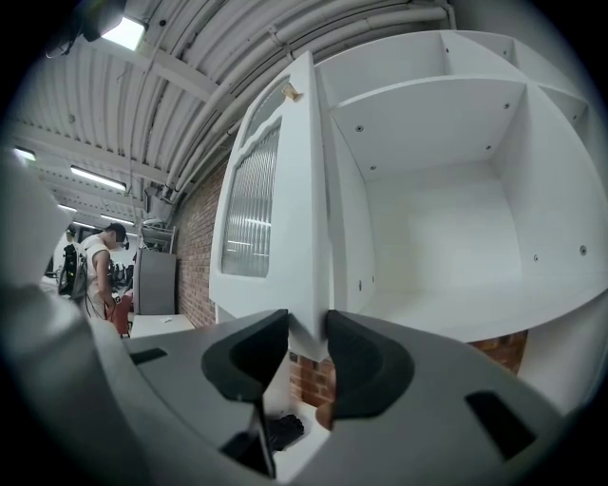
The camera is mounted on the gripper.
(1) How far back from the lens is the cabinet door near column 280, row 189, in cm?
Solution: 13.2 centimetres
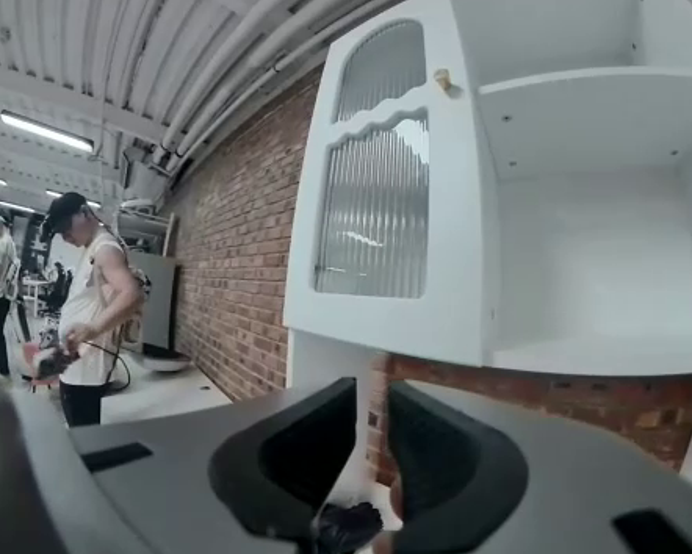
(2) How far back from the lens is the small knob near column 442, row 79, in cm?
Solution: 21.8 centimetres
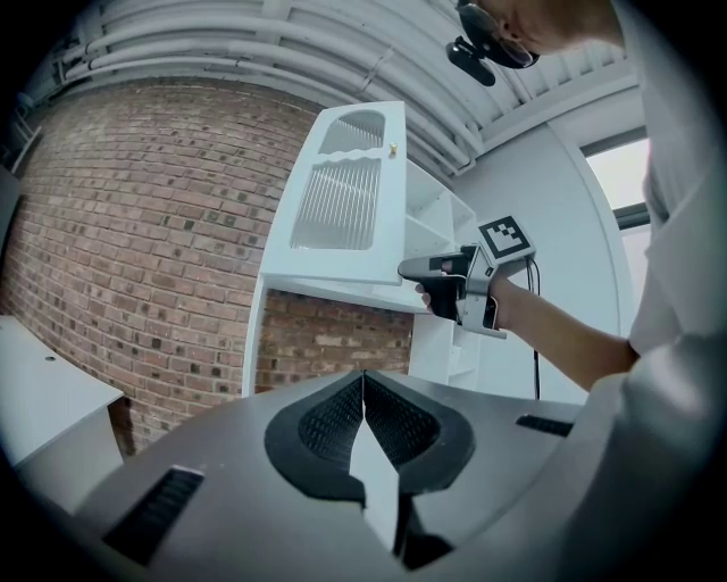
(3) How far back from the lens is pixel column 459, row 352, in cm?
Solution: 80.4 centimetres
